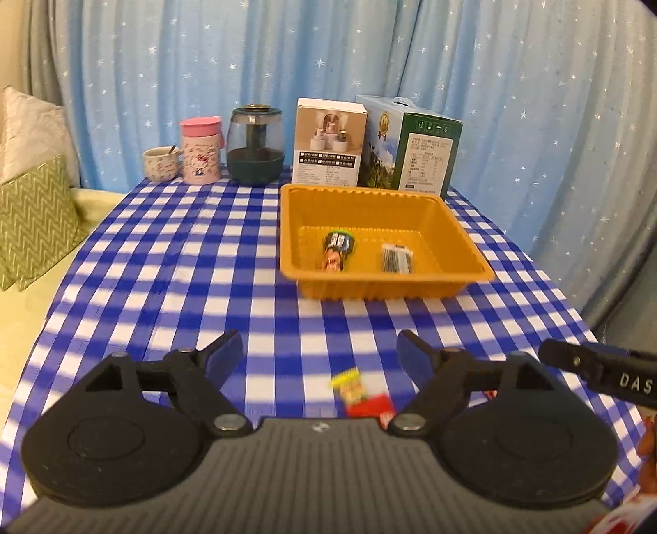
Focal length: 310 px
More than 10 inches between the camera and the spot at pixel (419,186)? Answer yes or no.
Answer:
yes
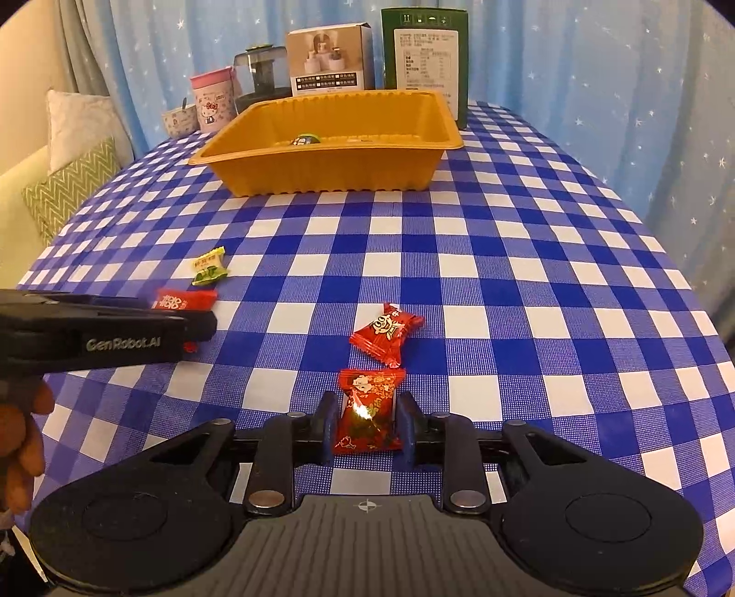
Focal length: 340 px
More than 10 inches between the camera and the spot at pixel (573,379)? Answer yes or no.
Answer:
no
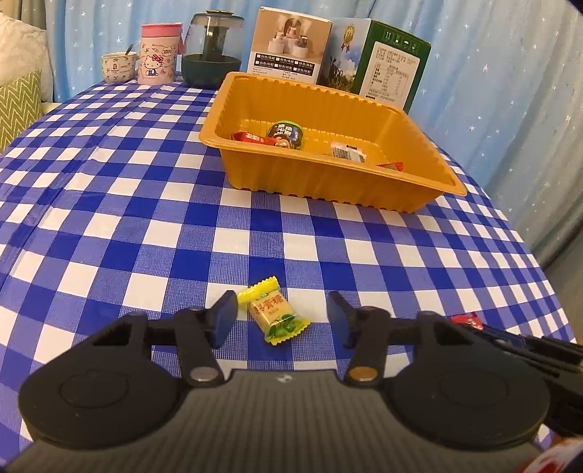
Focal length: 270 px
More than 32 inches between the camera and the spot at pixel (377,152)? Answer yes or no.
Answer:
no
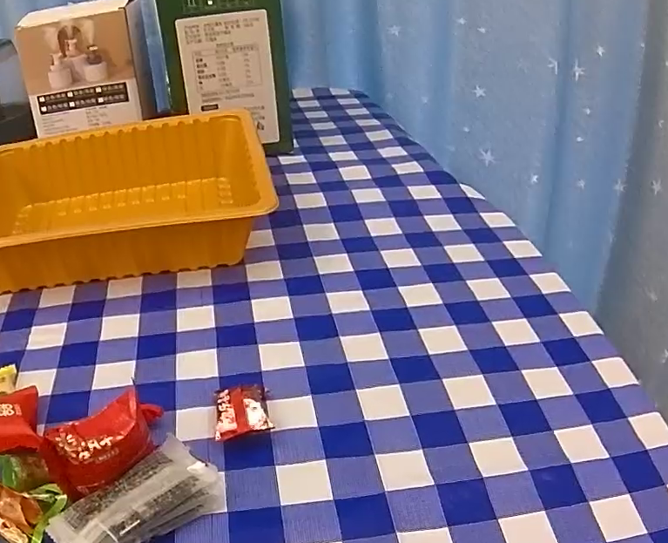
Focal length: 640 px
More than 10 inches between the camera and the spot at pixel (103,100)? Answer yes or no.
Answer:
yes
